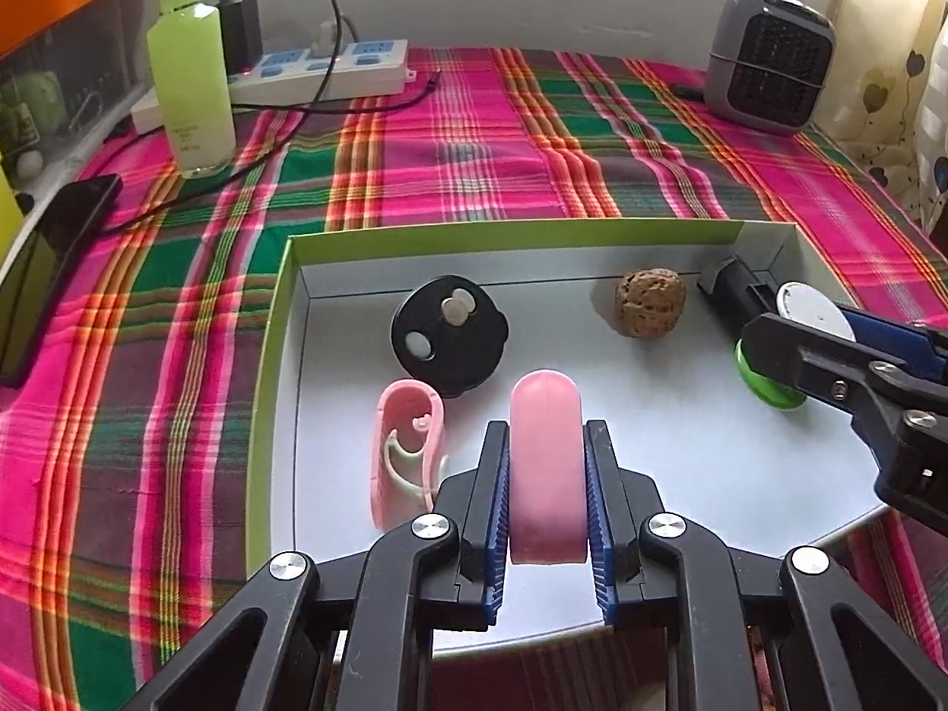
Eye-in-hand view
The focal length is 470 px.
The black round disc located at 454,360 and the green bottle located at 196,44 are 24 centimetres apart.
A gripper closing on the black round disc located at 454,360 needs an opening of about 4 centimetres.
